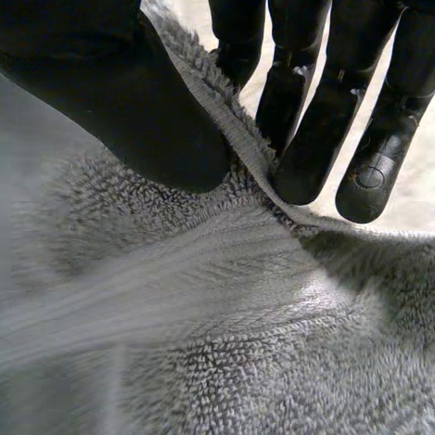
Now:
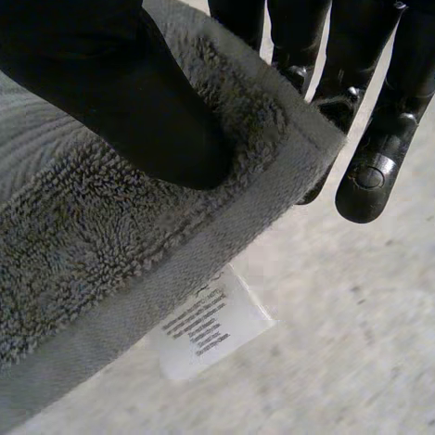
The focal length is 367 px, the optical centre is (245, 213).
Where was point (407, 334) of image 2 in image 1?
out of view
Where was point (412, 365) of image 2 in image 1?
out of view
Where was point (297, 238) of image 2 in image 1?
out of view
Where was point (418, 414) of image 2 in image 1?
out of view
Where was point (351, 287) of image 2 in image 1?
out of view
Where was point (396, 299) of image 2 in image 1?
out of view
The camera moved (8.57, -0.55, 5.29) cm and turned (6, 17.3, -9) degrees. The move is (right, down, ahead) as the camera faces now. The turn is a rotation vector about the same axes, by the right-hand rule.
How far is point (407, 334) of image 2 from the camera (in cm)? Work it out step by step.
Match in image 1: out of view, so can't triangulate
Depth ≈ 64.1 cm
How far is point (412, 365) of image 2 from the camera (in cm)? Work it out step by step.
Match in image 1: out of view, so can't triangulate
Depth ≈ 62.0 cm
